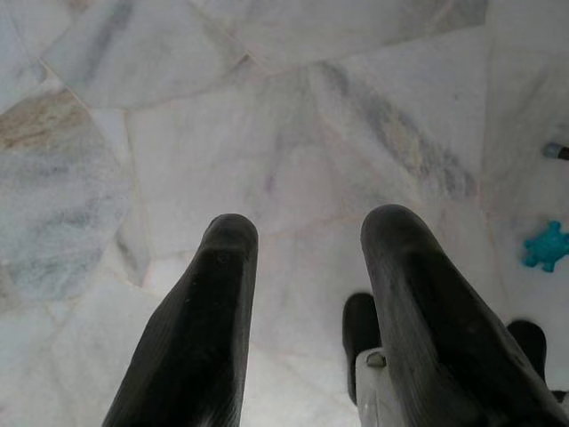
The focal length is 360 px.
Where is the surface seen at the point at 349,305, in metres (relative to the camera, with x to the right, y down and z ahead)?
(0.108, 0.163, 0.639)

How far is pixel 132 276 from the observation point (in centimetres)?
68.2

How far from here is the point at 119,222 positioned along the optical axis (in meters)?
0.693

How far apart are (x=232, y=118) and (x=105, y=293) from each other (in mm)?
408

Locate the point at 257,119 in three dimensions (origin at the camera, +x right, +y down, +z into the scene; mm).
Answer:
(-58, -176, 690)

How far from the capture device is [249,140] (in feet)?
2.254

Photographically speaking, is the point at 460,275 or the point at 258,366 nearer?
the point at 460,275

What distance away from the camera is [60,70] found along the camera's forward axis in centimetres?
73.9

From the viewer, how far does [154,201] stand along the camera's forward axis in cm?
69.1

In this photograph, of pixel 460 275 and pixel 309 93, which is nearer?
pixel 460 275

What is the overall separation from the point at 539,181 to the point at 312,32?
49.6 centimetres

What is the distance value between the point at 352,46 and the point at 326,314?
0.500 metres

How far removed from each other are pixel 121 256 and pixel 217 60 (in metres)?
0.419

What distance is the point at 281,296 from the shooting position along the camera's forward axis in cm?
65.3

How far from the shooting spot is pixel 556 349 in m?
0.615

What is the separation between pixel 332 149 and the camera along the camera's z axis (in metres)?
0.673

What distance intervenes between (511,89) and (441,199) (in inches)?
9.49

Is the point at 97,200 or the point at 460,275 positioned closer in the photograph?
the point at 460,275

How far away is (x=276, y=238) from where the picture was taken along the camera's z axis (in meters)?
0.664

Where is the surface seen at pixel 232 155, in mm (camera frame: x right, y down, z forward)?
(-105, -108, 687)

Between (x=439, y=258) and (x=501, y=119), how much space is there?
704mm
